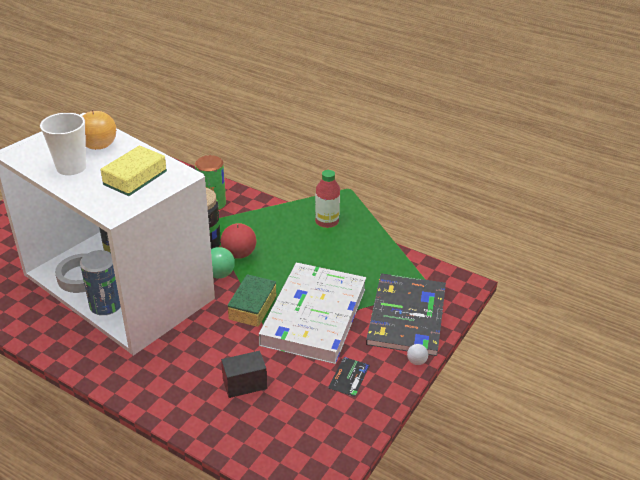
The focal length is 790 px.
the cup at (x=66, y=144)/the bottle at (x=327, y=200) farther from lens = The bottle
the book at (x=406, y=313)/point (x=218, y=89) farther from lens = Point (x=218, y=89)
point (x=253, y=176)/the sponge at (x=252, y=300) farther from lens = Point (x=253, y=176)
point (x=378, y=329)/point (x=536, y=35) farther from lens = Point (x=536, y=35)
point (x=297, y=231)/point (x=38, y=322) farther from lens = Point (x=297, y=231)
